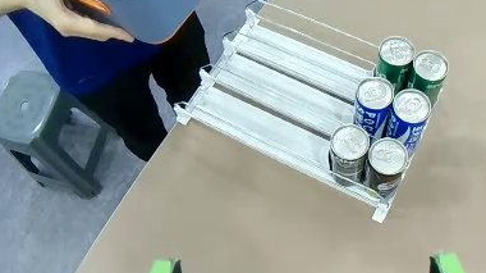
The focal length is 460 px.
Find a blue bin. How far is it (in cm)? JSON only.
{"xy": [150, 9], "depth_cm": 50.1}
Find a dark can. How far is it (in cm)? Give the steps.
Pixel: (386, 155)
Edges: (367, 168), (404, 168)
Span in pixels = 404 - 367 = 37 px
Physical span ~ 4.9 cm
Distance = focal length * physical span / span in pixels = 460 * 4.9 / 37 = 60.9 cm
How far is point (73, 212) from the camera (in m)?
1.599
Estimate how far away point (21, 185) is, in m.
1.648
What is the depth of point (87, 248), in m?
1.538
